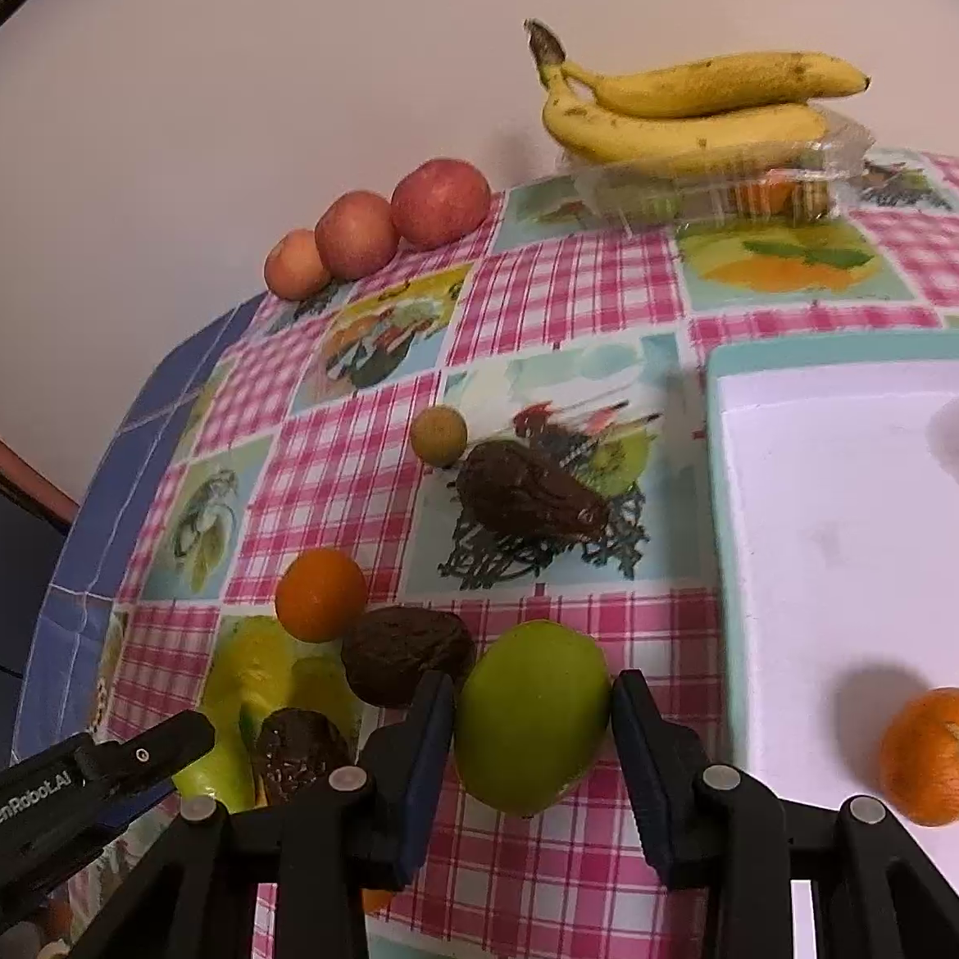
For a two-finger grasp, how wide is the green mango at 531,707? Probably around 35 millimetres.
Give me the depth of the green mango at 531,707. The camera is 109 millimetres from the green mango at 531,707.
